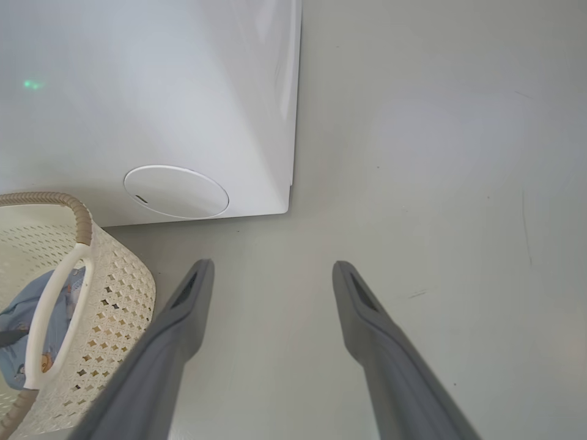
> round cover visible?
yes
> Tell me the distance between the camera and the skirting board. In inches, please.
I can't answer that: there isn't a skirting board in the photo.
> Where in the image do you see the basket, and how far from the camera (in inches)?
[117, 286], 11 in
> Which is the closer of the two, the surface at [16, 273] or the surface at [522, 404]?
the surface at [522, 404]
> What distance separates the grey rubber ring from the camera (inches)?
I can't see the grey rubber ring here.
> Tell me the distance from the viewpoint to the surface at [306, 385]. In inches, please.
around 11 in
